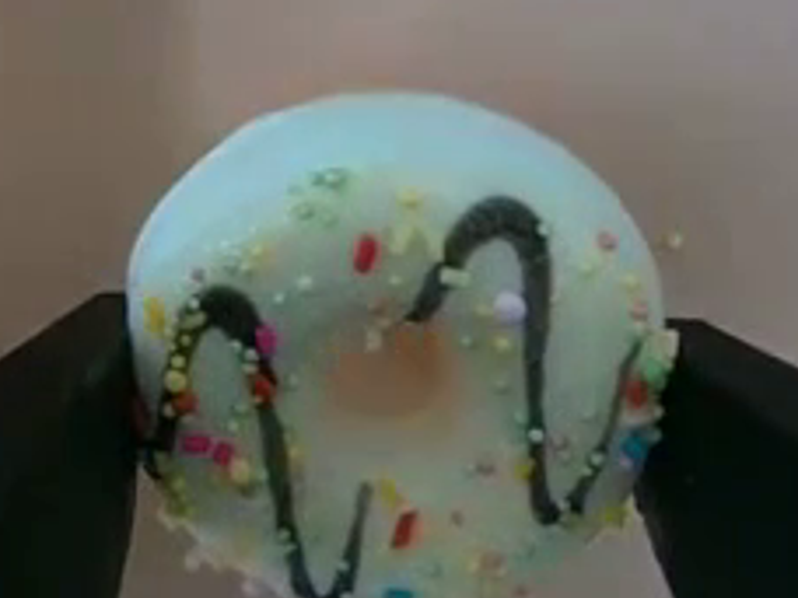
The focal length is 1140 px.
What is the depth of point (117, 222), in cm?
10.9
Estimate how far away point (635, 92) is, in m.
0.11
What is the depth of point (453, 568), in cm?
8.9
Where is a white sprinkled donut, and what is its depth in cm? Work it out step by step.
Position in the image: (404, 347)
Edge pixels: (137, 380), (663, 330)
Span in the image = √((663 − 137)² + (380 − 330)²) = 528 px
Physical span ≈ 4.0 cm
Distance = focal length × physical span / span in the image = 1140 × 4.0 / 528 = 8.6 cm
